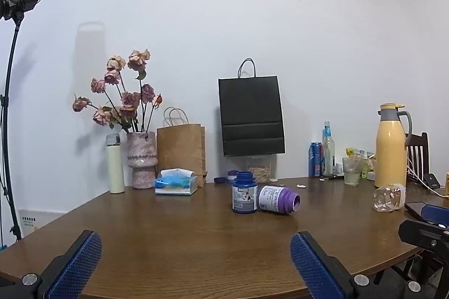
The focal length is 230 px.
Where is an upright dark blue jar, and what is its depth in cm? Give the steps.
Position in the image: (245, 192)
Edge pixels: (232, 192), (257, 192)
Apparent size = 257 - 232 = 25 px
Real size ≈ 6.2 cm
Distance = focal length × real size / apparent size = 230 × 6.2 / 25 = 57.0 cm
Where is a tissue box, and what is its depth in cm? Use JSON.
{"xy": [176, 185], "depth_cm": 76.6}
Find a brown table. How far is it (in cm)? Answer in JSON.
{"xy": [189, 245], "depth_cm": 37.6}
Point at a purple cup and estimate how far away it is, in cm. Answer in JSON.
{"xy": [279, 199], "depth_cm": 48.3}
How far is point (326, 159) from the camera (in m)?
0.937
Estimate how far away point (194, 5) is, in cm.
92.7
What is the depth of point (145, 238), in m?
0.407
